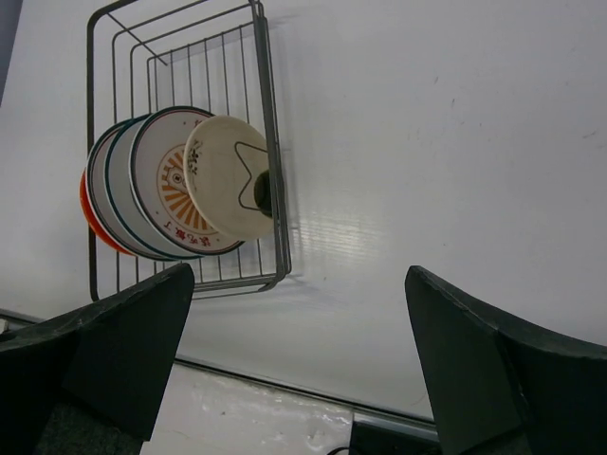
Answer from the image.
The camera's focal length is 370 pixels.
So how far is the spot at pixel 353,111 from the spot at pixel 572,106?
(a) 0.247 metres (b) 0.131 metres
(a)
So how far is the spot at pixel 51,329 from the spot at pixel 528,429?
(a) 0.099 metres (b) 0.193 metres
(a)
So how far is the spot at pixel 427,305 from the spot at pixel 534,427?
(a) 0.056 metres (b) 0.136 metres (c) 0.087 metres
(a)
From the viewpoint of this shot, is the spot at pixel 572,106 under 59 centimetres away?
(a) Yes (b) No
(a)
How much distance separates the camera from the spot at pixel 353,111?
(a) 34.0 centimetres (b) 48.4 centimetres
(b)
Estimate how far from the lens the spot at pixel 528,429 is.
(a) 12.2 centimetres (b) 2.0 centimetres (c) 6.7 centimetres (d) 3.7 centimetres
(c)
